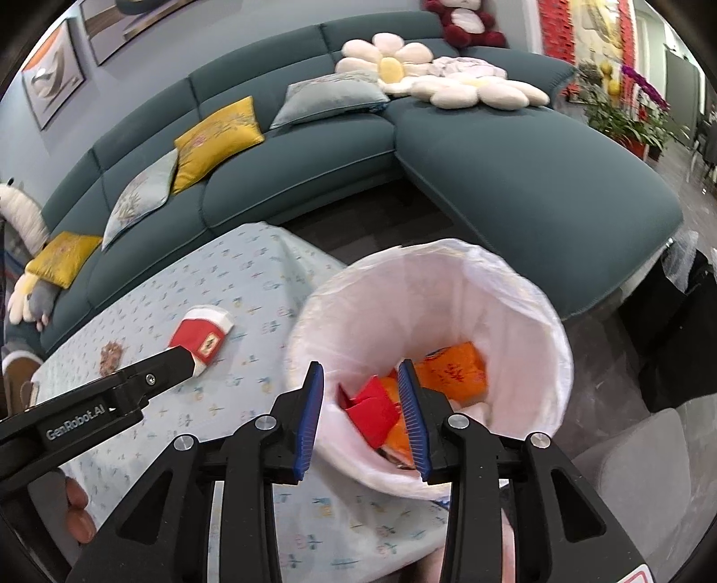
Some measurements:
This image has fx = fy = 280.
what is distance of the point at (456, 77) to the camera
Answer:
around 83 centimetres
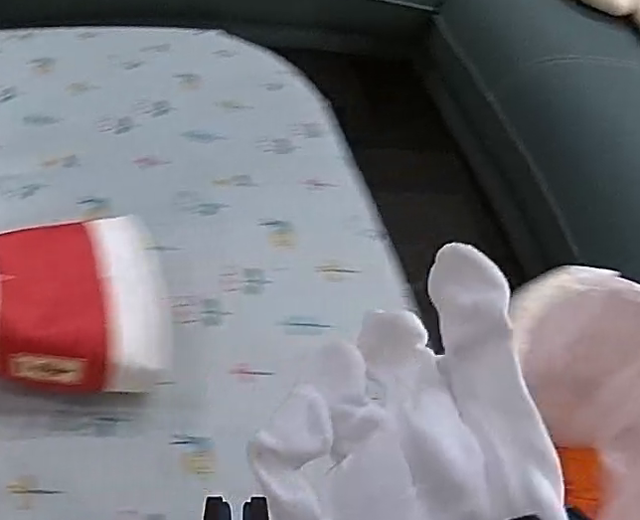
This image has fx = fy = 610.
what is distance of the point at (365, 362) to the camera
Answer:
around 17 centimetres
